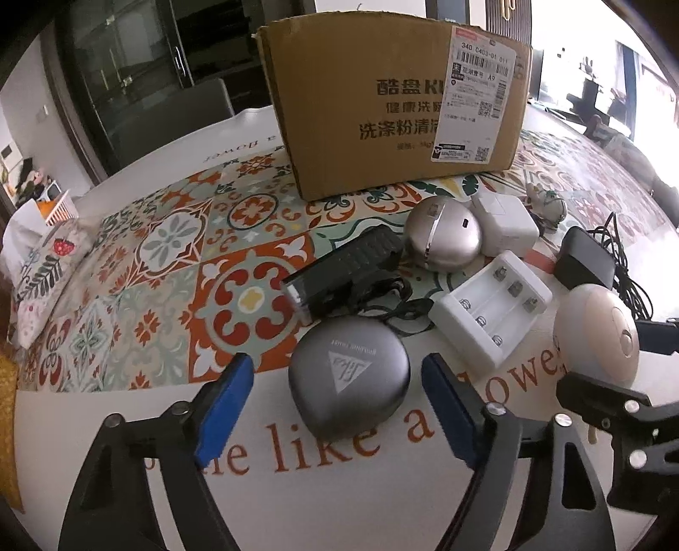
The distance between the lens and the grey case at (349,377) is 4.0 in.
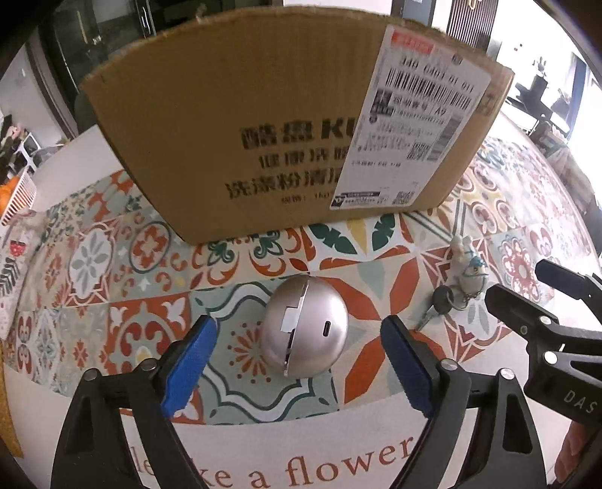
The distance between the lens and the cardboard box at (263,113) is 3.4 in.
